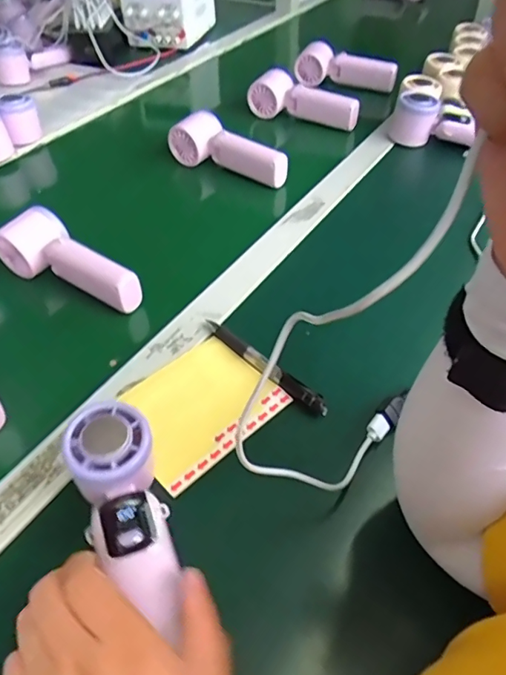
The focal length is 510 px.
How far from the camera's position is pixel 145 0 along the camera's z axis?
0.972m

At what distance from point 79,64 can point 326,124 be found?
1.689ft

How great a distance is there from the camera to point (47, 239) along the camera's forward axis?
0.514 meters

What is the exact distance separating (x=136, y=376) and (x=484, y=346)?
0.986ft

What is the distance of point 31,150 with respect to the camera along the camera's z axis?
745 mm

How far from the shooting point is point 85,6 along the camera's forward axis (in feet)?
3.111

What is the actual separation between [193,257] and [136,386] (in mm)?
392

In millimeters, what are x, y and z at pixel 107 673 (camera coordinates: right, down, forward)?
(-64, 149, 227)

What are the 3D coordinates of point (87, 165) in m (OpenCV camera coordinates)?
(-0.267, -0.278, 0.823)

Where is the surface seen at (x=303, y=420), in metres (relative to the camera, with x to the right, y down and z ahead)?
(0.040, 0.065, 0.401)

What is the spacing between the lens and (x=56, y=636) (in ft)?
0.791

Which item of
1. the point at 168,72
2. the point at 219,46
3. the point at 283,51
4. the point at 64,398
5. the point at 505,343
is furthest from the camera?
the point at 283,51

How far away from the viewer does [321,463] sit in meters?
0.389

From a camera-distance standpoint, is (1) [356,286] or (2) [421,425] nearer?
(2) [421,425]

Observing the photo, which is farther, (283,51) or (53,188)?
(283,51)

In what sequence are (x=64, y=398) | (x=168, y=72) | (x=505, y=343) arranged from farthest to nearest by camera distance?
(x=168, y=72), (x=64, y=398), (x=505, y=343)

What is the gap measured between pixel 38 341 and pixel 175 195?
11.93 inches

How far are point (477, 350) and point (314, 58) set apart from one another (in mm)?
826

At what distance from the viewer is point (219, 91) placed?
1.205 m

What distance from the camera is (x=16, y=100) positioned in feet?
2.361

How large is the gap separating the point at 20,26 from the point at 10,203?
470 mm

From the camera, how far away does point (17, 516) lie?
1.151 ft

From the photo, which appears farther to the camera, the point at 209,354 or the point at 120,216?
the point at 120,216
